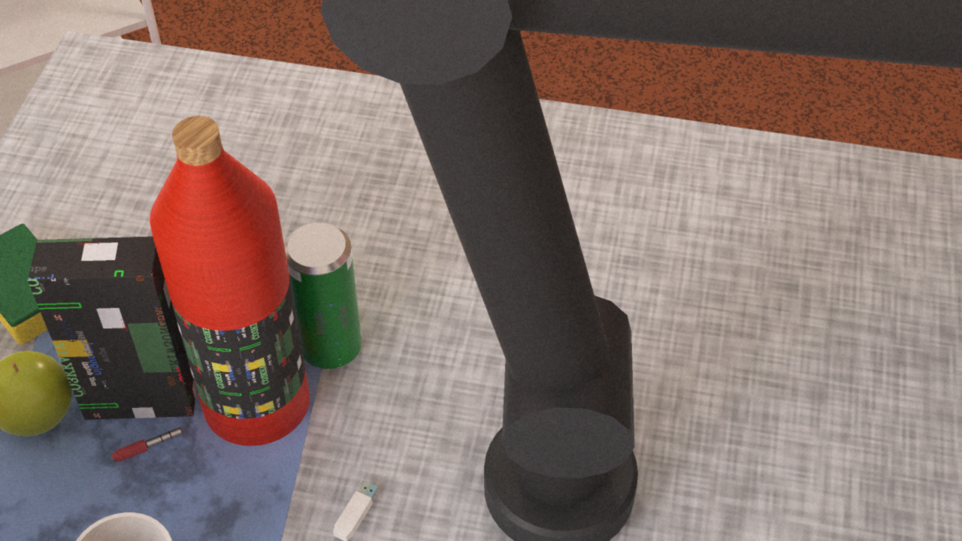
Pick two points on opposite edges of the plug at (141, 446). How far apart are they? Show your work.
True size ≈ 5.7 cm
Endpoints: (112, 458), (181, 430)
Apparent size = √((181 - 112)² + (458 - 430)²) = 74 px
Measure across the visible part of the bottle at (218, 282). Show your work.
True size ≈ 8.5 cm
Endpoints: (170, 296), (287, 263)
Apparent size = √((287 - 170)² + (296 - 263)²) = 122 px
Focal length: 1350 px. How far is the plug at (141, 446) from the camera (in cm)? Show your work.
Depth = focal length × true size / apparent size = 1350 × 5.7 / 74 = 104.0 cm
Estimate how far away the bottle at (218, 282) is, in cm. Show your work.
Depth = focal length × true size / apparent size = 1350 × 8.5 / 122 = 94.1 cm
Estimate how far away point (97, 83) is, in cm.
135.9
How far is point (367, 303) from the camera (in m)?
1.181
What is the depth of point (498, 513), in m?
1.022
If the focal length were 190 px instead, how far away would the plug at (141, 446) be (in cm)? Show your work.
Depth = focal length × true size / apparent size = 190 × 5.7 / 74 = 14.6 cm
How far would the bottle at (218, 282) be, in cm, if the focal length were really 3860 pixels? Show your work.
Depth = focal length × true size / apparent size = 3860 × 8.5 / 122 = 268.9 cm
